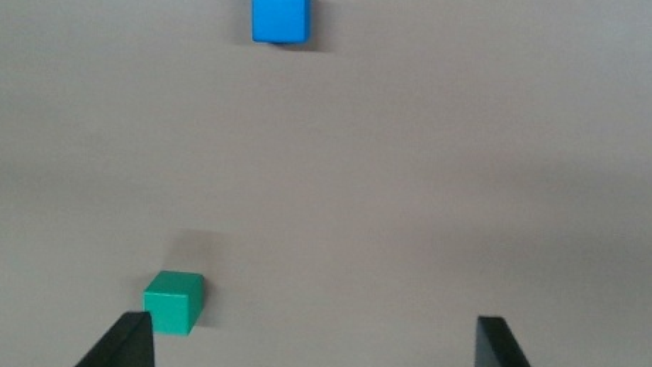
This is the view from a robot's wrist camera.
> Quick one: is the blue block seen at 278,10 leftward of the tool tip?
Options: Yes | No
Yes
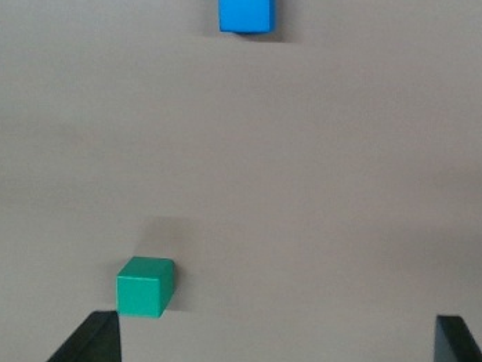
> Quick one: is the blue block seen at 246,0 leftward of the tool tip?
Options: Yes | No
Yes
